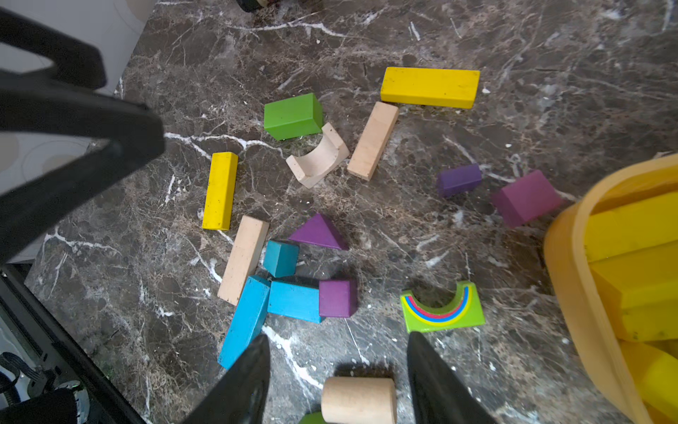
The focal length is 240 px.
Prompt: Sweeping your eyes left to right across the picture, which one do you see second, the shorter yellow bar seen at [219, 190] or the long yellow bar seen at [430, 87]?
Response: The long yellow bar

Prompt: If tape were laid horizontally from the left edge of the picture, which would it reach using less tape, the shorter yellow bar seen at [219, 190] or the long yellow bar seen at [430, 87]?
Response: The shorter yellow bar

